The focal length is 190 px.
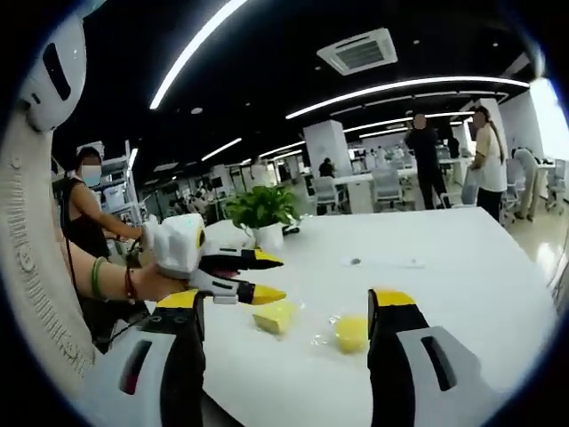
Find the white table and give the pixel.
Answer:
(462, 276)

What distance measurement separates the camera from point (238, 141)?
539.1cm

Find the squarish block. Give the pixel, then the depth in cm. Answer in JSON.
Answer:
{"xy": [275, 317], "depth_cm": 38.8}

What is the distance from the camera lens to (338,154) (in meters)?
5.27

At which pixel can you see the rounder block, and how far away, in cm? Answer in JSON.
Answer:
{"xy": [351, 334], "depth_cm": 28.7}

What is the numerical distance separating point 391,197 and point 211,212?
201.21 inches

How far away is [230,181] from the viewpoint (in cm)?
577.7

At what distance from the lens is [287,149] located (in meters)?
5.61

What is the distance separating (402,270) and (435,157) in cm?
242.3

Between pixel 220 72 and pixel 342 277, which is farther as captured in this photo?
pixel 220 72

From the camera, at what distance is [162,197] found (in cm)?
510.9

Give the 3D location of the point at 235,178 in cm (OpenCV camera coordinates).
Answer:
(-161.1, -101.5, 574.0)

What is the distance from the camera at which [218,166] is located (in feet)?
18.74

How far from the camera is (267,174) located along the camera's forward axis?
571.1 centimetres

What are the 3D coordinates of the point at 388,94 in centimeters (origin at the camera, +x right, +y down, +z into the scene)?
(270.8, -307.0, 373.6)

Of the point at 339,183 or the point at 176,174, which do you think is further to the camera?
the point at 176,174

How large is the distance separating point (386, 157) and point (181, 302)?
20.145 feet

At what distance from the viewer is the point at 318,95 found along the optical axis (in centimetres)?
350.3

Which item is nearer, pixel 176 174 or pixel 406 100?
pixel 406 100

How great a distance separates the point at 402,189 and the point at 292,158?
3.57 m
